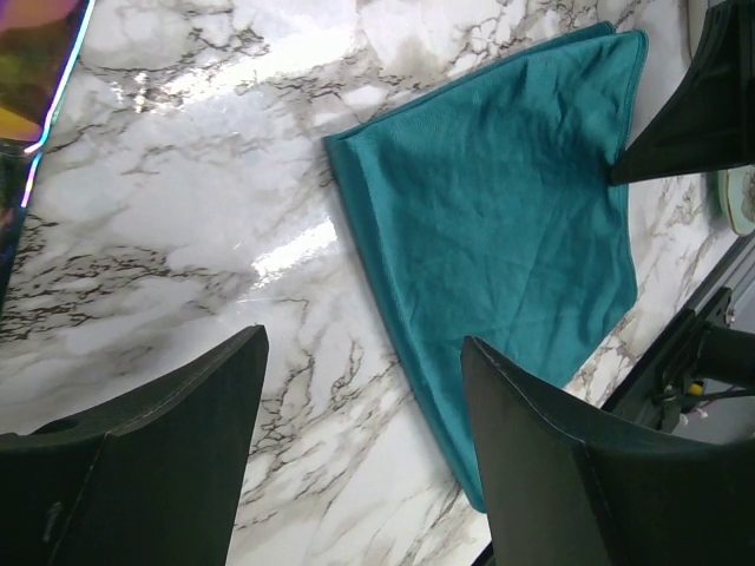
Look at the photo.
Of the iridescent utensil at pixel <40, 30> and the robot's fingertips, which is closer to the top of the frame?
the iridescent utensil at pixel <40, 30>

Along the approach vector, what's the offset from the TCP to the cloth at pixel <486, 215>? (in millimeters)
122

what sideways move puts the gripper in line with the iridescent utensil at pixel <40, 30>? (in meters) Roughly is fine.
0.09 to the left

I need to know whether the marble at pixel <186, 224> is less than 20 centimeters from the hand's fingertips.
yes

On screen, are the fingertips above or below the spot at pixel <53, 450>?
above

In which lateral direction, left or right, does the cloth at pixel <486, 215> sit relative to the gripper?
right

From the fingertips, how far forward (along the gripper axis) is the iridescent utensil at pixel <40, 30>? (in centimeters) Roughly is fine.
6

